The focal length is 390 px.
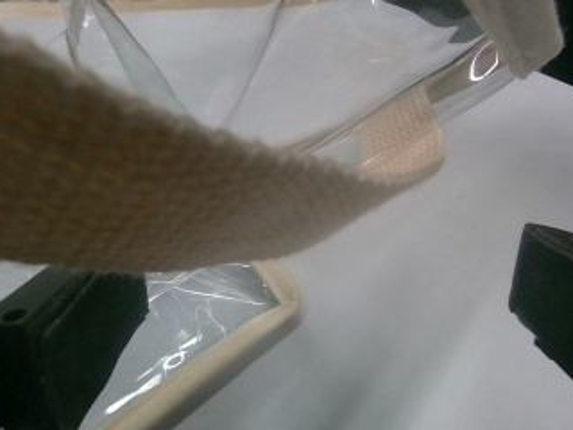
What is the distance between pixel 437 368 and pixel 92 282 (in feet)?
0.497

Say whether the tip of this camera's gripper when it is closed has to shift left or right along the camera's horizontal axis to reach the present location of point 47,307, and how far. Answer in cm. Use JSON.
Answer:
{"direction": "left", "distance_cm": 4.6}

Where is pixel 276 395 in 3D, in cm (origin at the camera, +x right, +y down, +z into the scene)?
(-0.4, 6.8, 14.6)

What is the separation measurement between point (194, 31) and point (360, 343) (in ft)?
1.085

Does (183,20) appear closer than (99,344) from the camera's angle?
No

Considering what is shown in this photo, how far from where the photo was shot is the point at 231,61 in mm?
342

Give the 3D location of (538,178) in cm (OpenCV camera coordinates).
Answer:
(20.1, -2.9, 30.7)

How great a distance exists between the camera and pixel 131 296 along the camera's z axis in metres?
0.082

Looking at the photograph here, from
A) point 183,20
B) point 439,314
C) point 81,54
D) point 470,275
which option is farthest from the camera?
point 183,20

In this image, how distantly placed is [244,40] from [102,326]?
363 mm

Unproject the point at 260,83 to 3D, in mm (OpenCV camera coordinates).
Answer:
(-22, -110, 324)

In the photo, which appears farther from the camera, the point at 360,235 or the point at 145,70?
the point at 145,70

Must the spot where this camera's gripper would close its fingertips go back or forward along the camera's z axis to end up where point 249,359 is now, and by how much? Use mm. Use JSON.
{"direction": "forward", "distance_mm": 38}

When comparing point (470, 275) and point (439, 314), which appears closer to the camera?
point (439, 314)

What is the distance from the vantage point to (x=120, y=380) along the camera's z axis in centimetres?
13.5

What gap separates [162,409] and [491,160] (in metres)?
0.297

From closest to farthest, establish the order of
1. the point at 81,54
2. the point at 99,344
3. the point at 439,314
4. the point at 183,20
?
the point at 99,344 → the point at 439,314 → the point at 81,54 → the point at 183,20

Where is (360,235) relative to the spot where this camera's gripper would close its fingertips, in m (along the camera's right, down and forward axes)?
(0.031, 0.004, 0.104)

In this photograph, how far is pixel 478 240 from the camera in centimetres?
23.6

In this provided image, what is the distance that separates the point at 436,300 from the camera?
0.195 meters

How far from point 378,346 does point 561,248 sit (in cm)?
11.2

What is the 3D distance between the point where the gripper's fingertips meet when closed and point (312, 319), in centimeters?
7.1

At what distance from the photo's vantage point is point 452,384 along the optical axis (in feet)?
0.537

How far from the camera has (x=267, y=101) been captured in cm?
30.5

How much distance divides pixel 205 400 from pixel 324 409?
0.146 feet

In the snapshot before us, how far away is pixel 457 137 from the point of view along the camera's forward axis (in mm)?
327

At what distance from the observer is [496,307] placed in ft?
0.657
